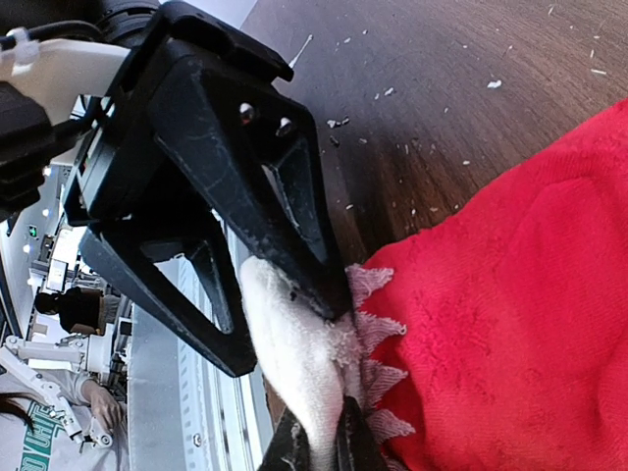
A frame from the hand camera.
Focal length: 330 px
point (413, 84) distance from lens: 11.6 cm
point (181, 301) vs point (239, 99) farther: point (181, 301)
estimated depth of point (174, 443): 23.5 cm
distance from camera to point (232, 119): 8.1 cm
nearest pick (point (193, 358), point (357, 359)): point (357, 359)
